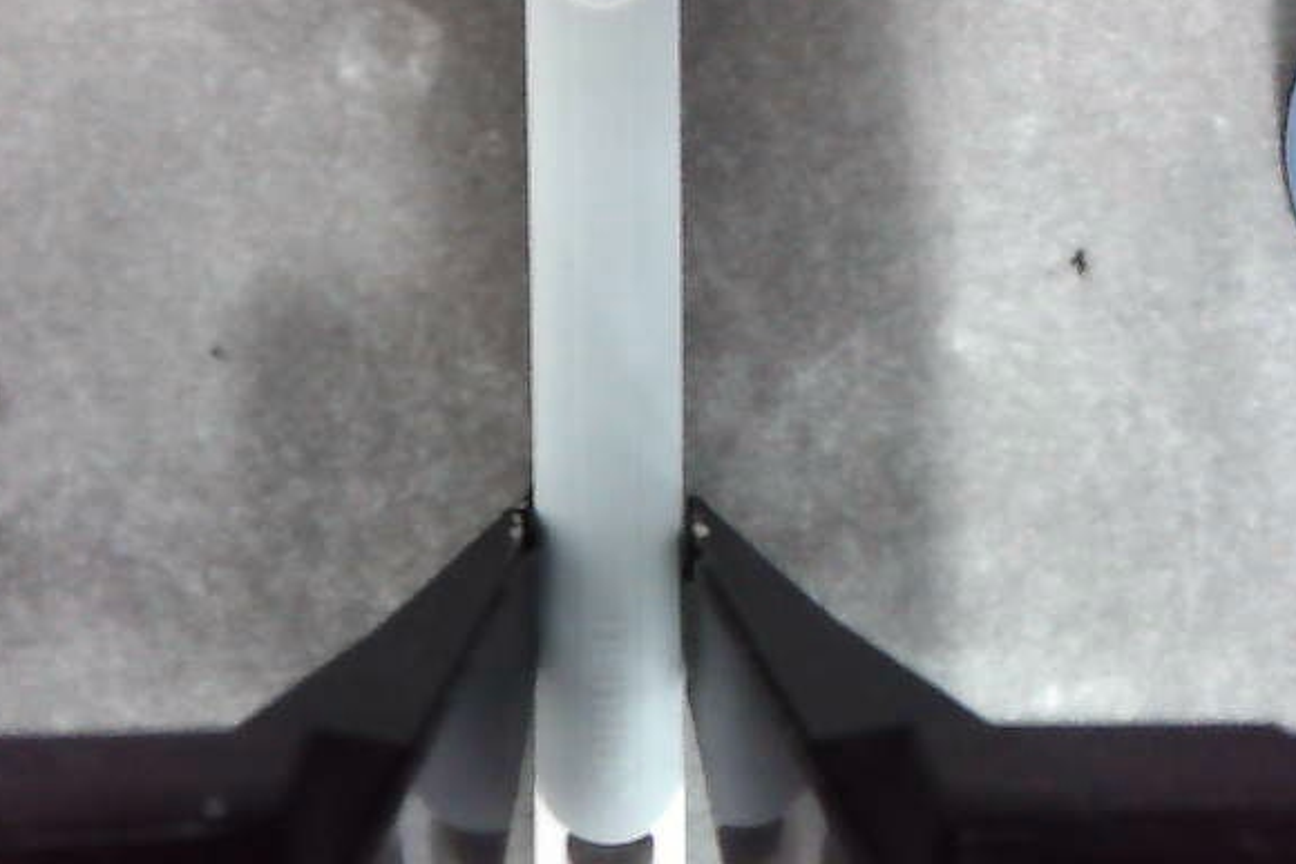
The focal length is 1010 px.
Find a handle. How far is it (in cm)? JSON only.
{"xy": [604, 240], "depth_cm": 11.2}
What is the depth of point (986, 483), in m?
0.140
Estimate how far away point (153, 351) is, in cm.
13.1
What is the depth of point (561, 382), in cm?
11.4
